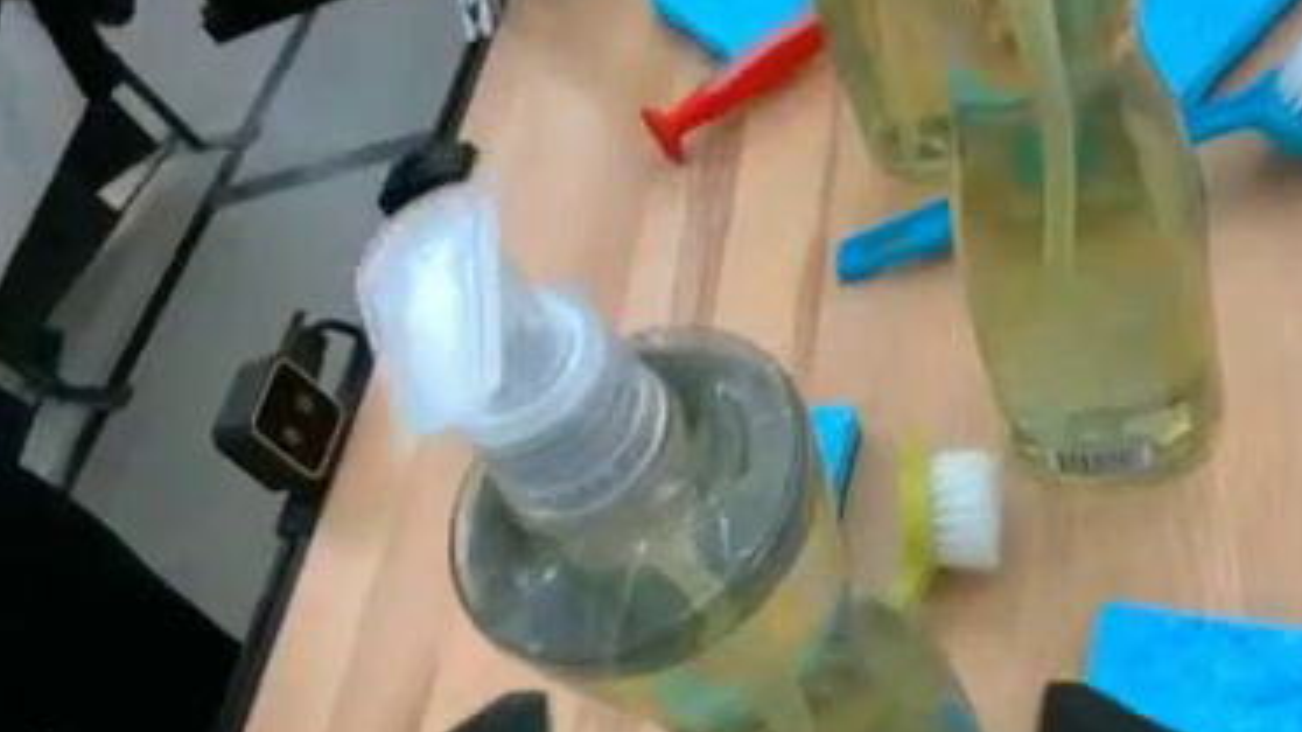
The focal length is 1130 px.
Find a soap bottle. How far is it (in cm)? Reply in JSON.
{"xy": [649, 572], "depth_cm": 16.1}
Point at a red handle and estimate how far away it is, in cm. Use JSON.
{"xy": [782, 57], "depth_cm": 52.0}
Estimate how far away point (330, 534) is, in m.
0.50
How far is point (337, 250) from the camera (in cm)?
222.2
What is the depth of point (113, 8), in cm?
74.7
